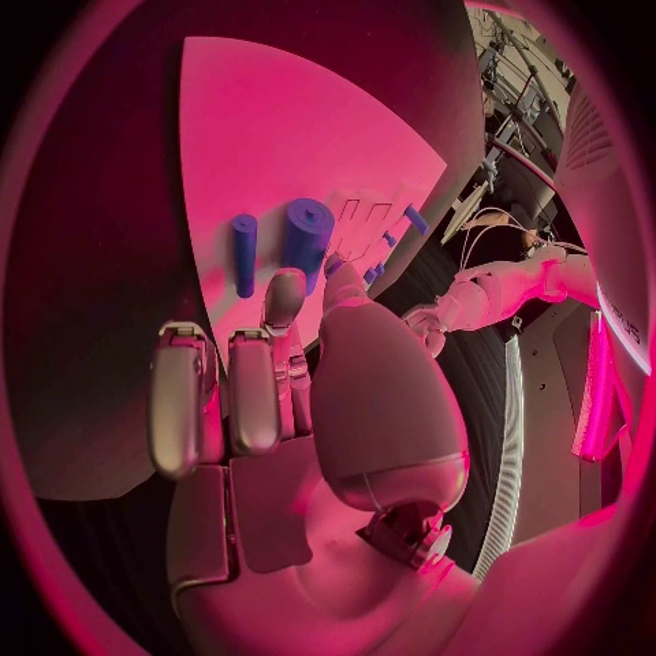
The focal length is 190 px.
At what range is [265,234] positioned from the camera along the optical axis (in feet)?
0.389

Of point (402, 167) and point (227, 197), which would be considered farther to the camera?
point (402, 167)

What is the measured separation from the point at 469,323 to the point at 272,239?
0.433 metres

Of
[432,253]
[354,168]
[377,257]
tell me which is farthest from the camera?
[432,253]

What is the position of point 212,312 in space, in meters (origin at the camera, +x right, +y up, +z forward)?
(-0.087, 0.009, 0.130)

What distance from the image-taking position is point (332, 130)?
3.55 inches

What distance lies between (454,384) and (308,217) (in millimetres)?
1557

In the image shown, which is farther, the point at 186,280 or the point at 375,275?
the point at 375,275

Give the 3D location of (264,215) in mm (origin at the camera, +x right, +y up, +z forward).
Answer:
(-37, 58, 107)

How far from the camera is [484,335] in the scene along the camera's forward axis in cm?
178.4

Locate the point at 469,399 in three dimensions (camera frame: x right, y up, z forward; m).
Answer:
(1.246, -0.494, 1.224)

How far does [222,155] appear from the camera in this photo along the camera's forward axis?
63mm

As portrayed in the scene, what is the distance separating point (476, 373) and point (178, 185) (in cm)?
210.5

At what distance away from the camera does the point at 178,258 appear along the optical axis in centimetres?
8.4

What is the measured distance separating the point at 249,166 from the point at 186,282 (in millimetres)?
69

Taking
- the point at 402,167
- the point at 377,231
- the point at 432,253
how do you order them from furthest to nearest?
the point at 432,253 > the point at 377,231 > the point at 402,167

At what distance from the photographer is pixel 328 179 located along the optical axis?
0.120m

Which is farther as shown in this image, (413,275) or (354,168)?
(413,275)

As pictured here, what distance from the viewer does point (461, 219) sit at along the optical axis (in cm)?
126.4

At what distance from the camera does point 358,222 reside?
0.534 ft

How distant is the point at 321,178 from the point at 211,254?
86 millimetres

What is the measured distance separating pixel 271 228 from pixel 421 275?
5.605 feet

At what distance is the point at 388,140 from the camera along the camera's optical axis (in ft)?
0.404
